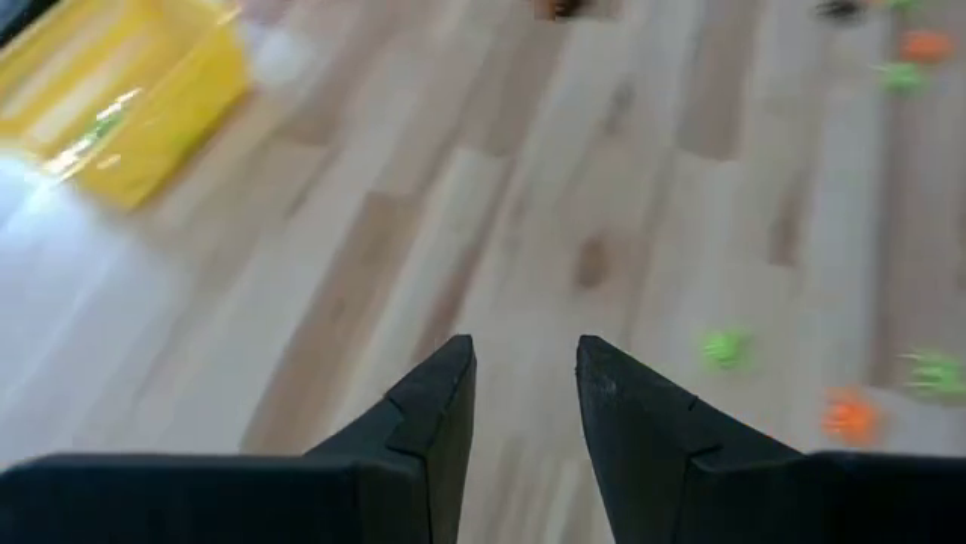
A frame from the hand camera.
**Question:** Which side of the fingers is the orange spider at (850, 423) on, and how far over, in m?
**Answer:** right: 0.179 m

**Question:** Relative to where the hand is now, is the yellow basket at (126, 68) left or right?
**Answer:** left

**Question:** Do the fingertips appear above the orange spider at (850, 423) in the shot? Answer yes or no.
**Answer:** yes

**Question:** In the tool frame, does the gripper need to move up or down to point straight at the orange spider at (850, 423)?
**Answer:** down

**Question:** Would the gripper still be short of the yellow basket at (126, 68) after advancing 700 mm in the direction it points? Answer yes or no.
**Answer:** no

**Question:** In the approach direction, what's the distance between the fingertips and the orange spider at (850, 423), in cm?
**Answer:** 11.5 cm

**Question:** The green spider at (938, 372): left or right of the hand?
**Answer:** right

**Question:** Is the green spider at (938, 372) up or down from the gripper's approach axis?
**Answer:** down

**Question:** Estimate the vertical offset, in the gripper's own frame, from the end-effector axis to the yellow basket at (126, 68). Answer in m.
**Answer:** up: 0.077 m

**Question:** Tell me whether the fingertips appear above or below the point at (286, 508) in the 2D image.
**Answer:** above

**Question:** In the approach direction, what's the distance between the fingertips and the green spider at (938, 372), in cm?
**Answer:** 13.1 cm

